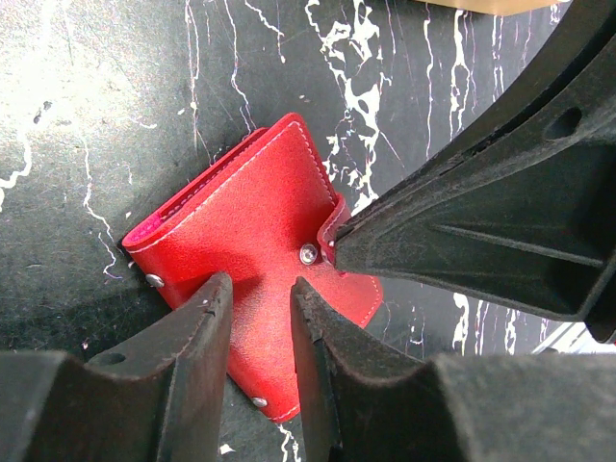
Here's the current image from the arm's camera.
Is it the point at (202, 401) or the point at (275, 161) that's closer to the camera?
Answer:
The point at (202, 401)
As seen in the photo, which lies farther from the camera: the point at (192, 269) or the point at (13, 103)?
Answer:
The point at (192, 269)
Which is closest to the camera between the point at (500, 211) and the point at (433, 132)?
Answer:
The point at (500, 211)
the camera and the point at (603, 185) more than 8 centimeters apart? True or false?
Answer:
True
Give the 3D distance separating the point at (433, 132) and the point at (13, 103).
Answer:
22.2 centimeters
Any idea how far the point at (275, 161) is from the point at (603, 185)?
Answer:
10.0 centimeters
